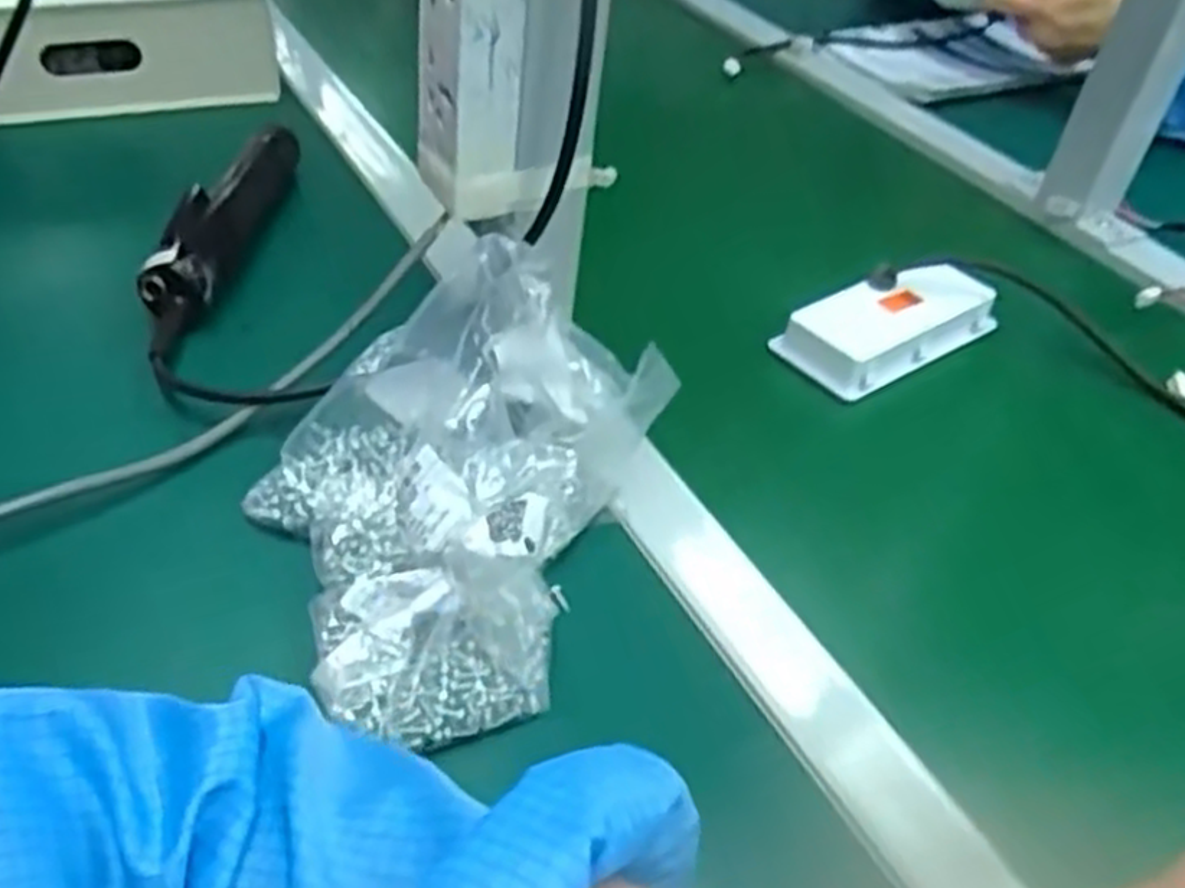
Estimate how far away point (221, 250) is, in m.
0.59
